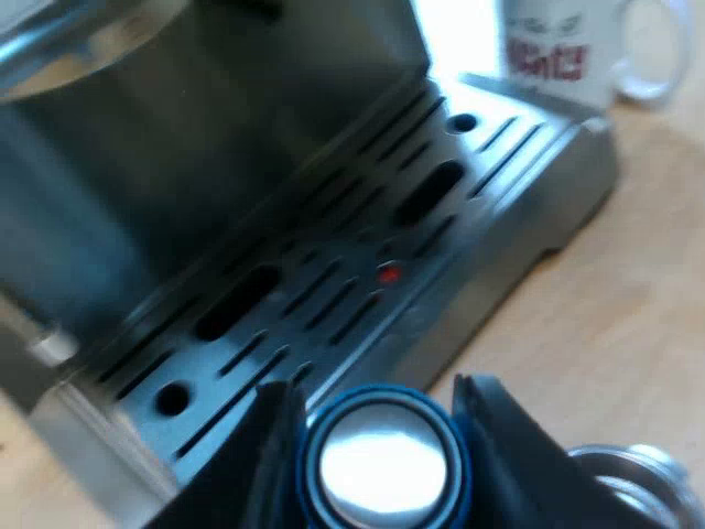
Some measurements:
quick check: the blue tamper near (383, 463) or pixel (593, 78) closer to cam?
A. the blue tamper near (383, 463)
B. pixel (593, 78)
A

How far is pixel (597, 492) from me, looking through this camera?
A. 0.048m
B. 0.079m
B

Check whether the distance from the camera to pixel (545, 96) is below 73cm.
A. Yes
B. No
A

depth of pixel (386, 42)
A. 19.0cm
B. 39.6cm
B

